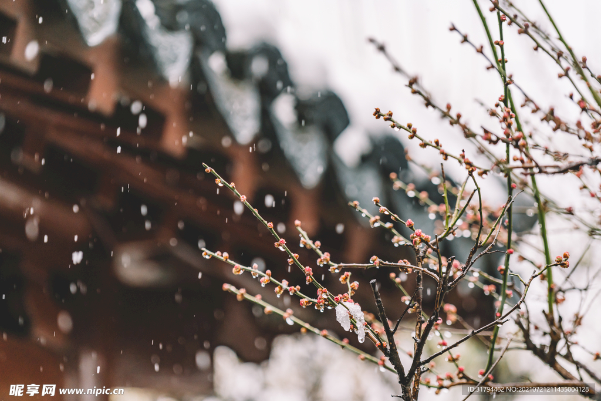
**Question:** The spot at pixel x=84, y=9 or the clump of snow on branch near x=347, y=316, which one's closer? Tell me briefly.
**Answer:** the clump of snow on branch near x=347, y=316

**Question:** Determine whether the green stem near x=508, y=212 is positioned at a distance of less than 10 inches from the camera.
**Answer:** No

**Question:** I'd like to know the distance between the clump of snow on branch near x=347, y=316 and the green stem near x=508, y=212. Report lengths in inches. Round it. Answer in a sentence.
**Answer:** I get 9 inches.

**Question:** Let me know the depth of the spot at pixel x=85, y=20. Report lengths in inches. Round it. Tell me briefly.
**Answer:** 28 inches, roughly.

